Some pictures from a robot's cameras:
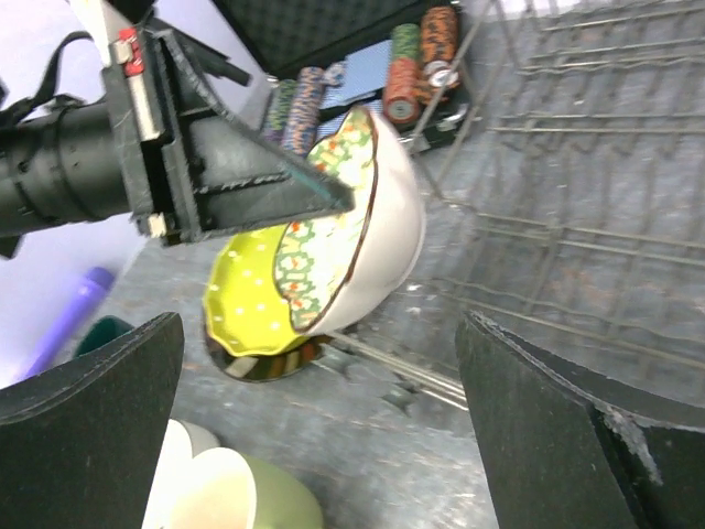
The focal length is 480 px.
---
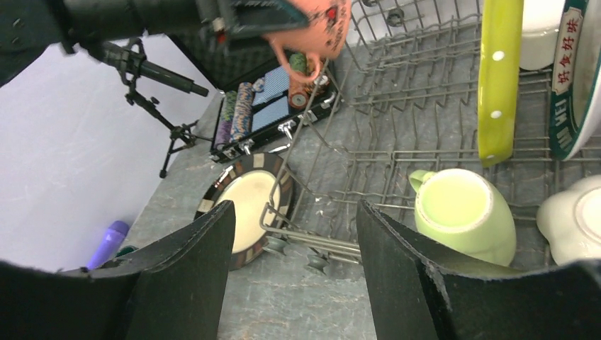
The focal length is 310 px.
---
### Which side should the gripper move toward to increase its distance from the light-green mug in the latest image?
left

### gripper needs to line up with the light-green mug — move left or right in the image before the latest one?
left

